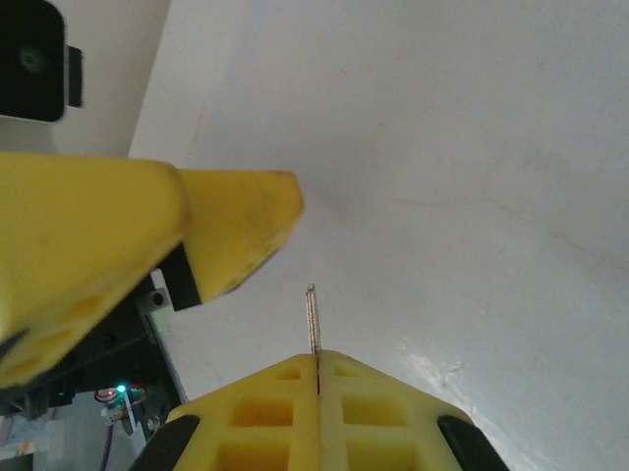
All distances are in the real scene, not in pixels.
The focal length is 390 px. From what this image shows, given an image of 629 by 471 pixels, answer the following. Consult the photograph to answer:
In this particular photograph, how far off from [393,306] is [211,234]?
9.9 centimetres

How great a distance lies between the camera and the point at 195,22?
422mm

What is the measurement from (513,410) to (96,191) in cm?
15.9

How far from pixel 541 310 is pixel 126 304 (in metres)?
0.156

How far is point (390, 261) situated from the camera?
0.648 feet

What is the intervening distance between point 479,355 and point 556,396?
30 millimetres

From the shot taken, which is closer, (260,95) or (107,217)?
(107,217)

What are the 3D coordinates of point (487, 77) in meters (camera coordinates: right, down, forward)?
(0.077, -0.070, 0.169)

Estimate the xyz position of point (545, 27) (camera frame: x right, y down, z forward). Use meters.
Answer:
(0.094, -0.083, 0.153)

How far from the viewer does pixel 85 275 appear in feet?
0.215

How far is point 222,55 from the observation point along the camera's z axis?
1.196ft

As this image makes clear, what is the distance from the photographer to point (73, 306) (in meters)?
0.069

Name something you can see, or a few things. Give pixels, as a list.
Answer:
- key [313, 316]

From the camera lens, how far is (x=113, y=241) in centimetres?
6.9

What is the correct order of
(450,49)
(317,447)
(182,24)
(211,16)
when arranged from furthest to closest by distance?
(182,24) > (211,16) > (450,49) > (317,447)

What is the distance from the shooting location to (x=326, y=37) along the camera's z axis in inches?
9.99

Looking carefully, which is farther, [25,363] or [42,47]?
[42,47]

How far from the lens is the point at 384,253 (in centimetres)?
20.1
